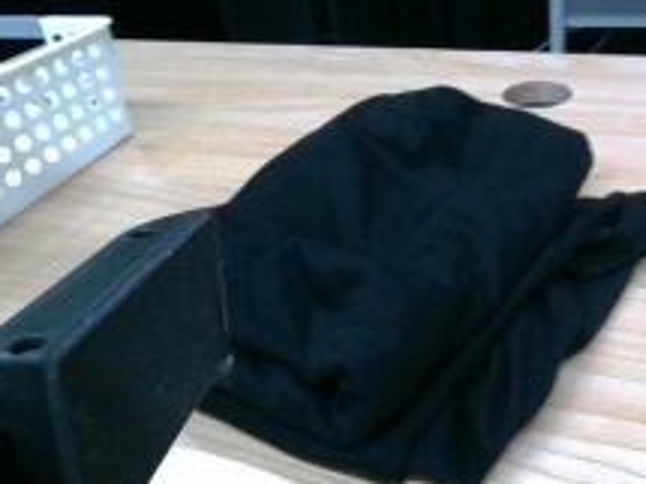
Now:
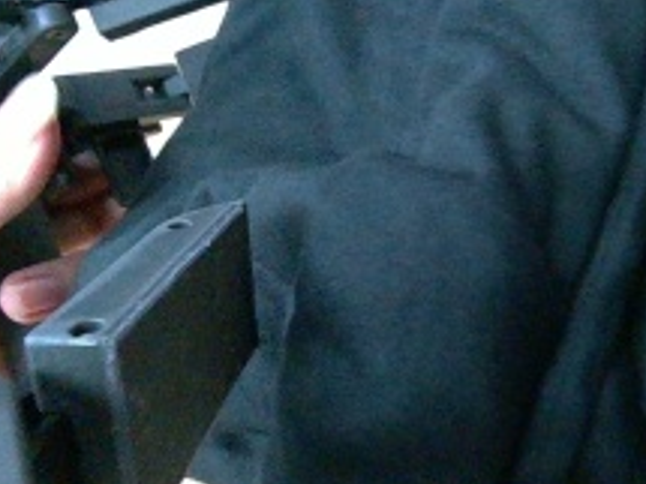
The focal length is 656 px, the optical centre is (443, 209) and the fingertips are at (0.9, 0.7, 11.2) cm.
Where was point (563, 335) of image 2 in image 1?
[447, 368]
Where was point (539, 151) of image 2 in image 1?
[467, 294]
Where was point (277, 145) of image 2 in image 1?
[307, 233]
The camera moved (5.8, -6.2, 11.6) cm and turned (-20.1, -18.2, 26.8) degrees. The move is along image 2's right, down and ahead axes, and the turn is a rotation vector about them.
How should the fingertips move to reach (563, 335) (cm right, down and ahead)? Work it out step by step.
Match in image 1: (447, 368)
Lens distortion: small
Without the rotation = (447, 368) rotated by (20.1, 18.2, -26.8) degrees = (677, 73)
Shift in y = 73 − 335 = -262 px
Pixels from centre = 73 − 209 = -136 px
Depth = (focal length × move down − pixels from centre × move ahead) ÷ shift = (656 × (-6.2) − (-136) × 11.6) ÷ (-262) = (-4067.2 − (-1577.6)) ÷ (-262) = -2489.6 ÷ (-262) = 9.5 cm
Right of the camera = (x − centre x) × depth ÷ focal length = (563 − 443) × 9.5 ÷ 656 = 1.7 cm
Down from the camera = (y − centre y) × depth ÷ focal length = (335 − 209) × 9.5 ÷ 656 = 1.8 cm
From the fingertips = (right, down, depth) − fingertips = (1.7, 1.8, 9.5) − (0.9, 0.7, 11.2) = (0.8, 1.1, -1.7) cm
Would closing now pinch that exact spot? yes
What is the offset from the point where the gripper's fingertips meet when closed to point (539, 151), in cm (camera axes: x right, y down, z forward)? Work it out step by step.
Match in image 1: (467, 294)
Lens distortion: small
Without the rotation = (467, 294) rotated by (20.1, 18.2, -26.8) degrees = (666, -9)
Shift in y = -9 − 151 = -160 px
Pixels from centre = -9 − 209 = -218 px
Depth = (focal length × move down − pixels from centre × move ahead) ÷ shift = (656 × (-6.2) − (-218) × 11.6) ÷ (-160) = (-4067.2 − (-2528.8)) ÷ (-160) = -1538.4 ÷ (-160) = 9.6 cm
Right of the camera = (x − centre x) × depth ÷ focal length = (539 − 443) × 9.6 ÷ 656 = 1.4 cm
Down from the camera = (y − centre y) × depth ÷ focal length = (151 − 209) × 9.6 ÷ 656 = -0.8 cm
From the fingertips = (right, down, depth) − fingertips = (1.4, -0.8, 9.6) − (0.9, 0.7, 11.2) = (0.5, -1.5, -1.6) cm
Would closing now pinch that exact spot? no
